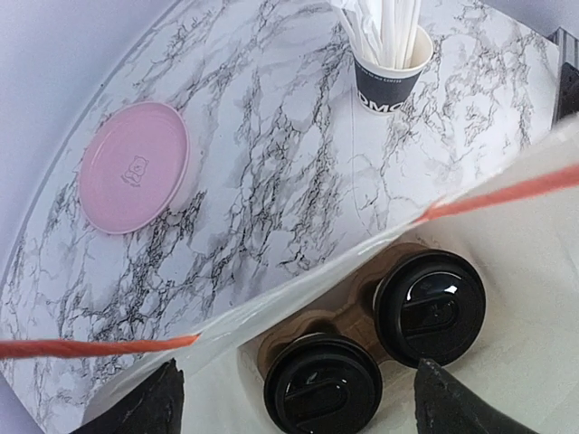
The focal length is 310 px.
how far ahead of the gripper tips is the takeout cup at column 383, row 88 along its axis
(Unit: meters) 0.271
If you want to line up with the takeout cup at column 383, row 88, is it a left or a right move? right
